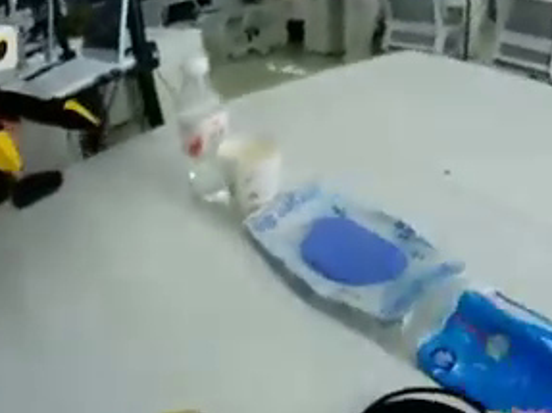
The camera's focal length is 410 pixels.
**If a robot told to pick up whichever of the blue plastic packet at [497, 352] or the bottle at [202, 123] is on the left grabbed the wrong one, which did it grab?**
the blue plastic packet

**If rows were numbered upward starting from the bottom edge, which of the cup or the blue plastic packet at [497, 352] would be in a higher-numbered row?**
the cup

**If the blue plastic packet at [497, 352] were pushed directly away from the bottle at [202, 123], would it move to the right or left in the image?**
right

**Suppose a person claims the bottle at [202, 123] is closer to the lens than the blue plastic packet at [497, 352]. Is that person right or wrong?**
wrong

